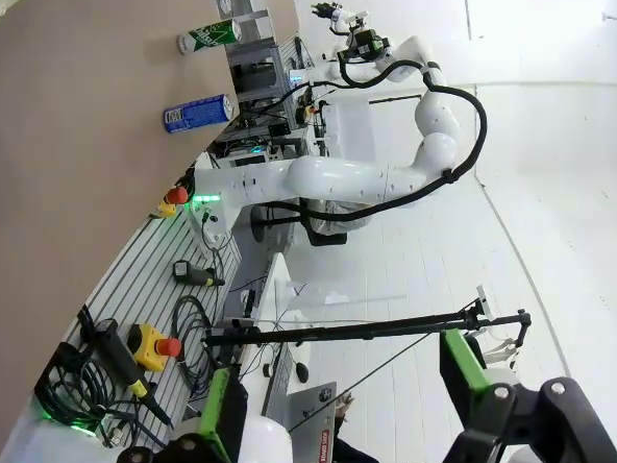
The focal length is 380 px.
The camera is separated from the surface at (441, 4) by 3.59 meters.
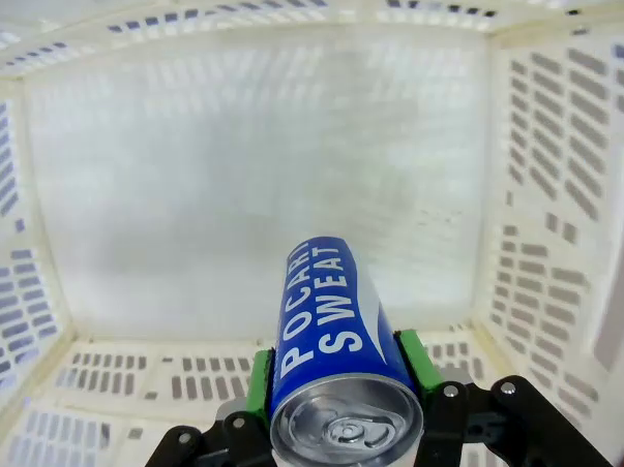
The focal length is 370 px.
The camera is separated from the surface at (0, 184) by 0.21 meters.
